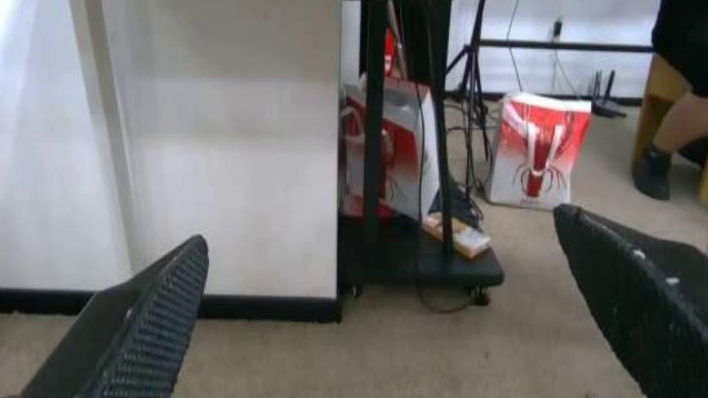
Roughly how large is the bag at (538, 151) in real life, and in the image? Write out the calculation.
True size ≈ 27.2 cm
Edges: (495, 143), (576, 159)
Size in pixels = √((576 - 495)² + (159 - 143)²) = 83 px
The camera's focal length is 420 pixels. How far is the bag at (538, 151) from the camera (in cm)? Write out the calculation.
Distance from the camera = focal length · true size / size in pixels = 420 · 27.2 / 83 = 137.6 cm
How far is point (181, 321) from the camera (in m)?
0.102
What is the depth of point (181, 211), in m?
0.911
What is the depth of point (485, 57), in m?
2.843
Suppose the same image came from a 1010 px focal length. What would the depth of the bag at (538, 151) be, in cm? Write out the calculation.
Distance from the camera = focal length · true size / size in pixels = 1010 · 27.2 / 83 = 331.0 cm
